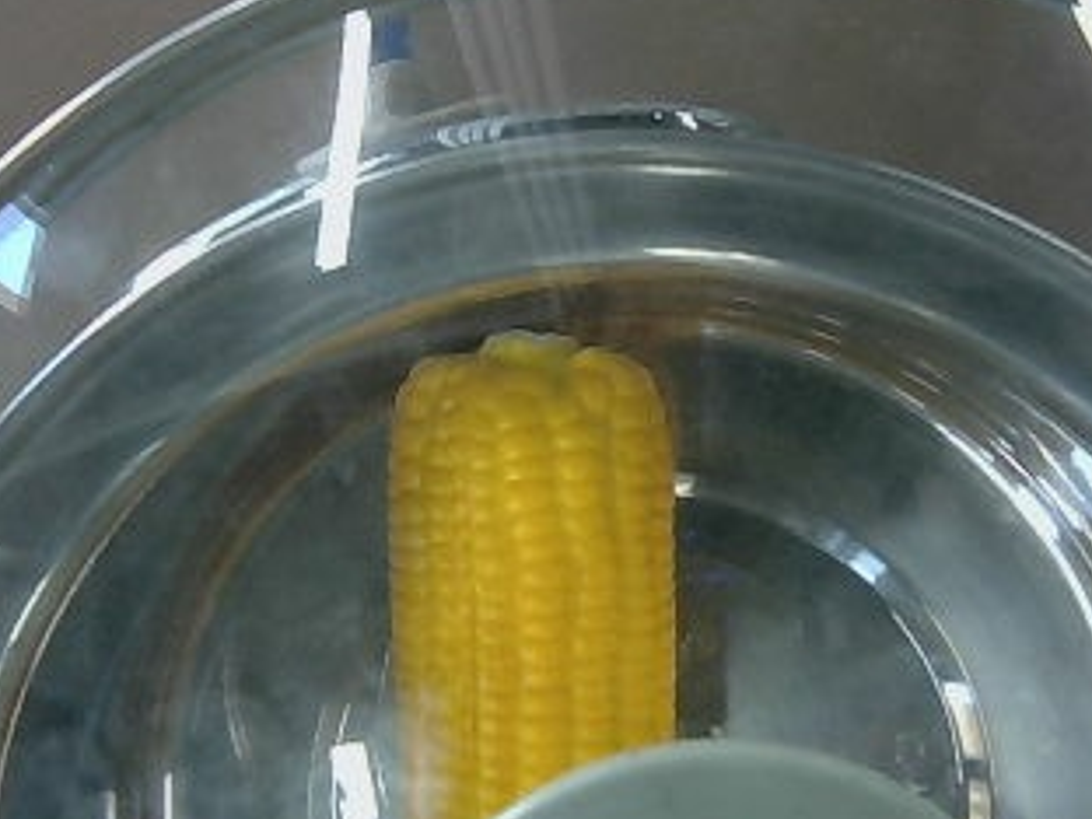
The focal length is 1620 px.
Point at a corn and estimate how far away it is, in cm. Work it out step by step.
Location: (530, 495)
Opposite edges: (395, 611), (675, 601)
Apparent span = sqrt((675 - 395)^2 + (611 - 601)^2) = 280 px
Actual span ≈ 4.7 cm
Distance = focal length * actual span / apparent span = 1620 * 4.7 / 280 = 27.2 cm
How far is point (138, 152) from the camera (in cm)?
19.9
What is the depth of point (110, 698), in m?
0.244
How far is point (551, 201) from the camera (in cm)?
22.1
